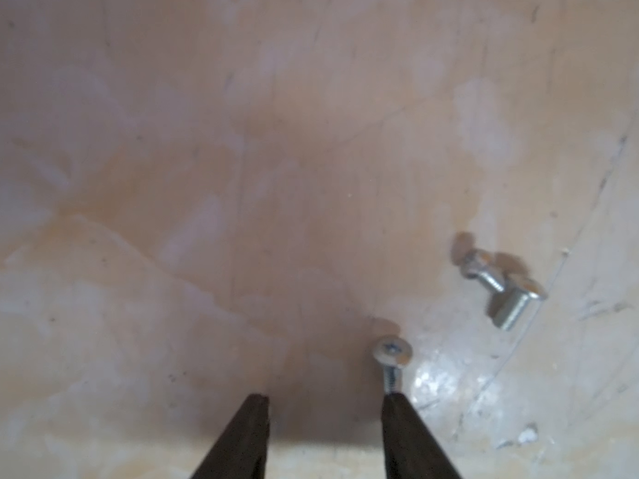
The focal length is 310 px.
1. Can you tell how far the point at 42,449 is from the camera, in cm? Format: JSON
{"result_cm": 10.4}
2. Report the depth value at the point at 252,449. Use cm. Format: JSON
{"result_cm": 7.9}
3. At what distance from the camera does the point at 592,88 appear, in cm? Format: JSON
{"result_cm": 8.5}
